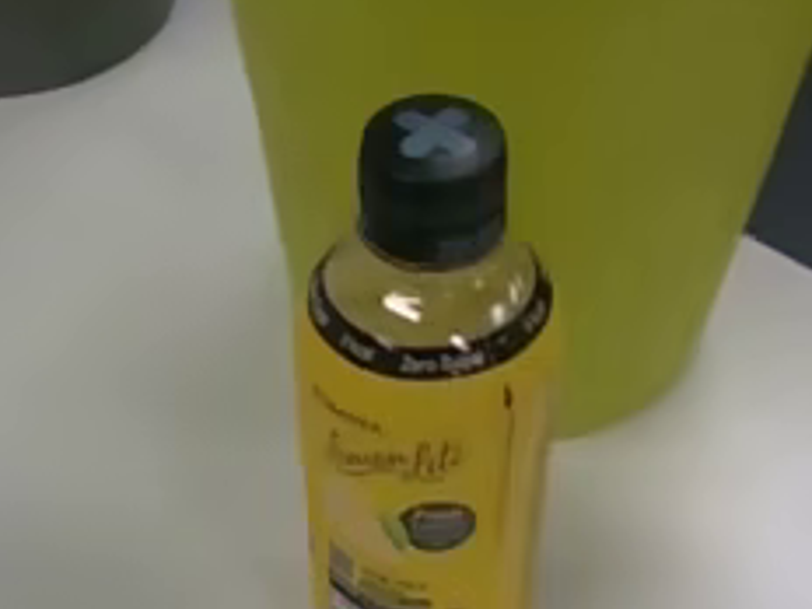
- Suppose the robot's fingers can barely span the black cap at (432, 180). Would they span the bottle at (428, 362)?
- No.
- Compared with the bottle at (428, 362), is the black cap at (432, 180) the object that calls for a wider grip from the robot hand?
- No.
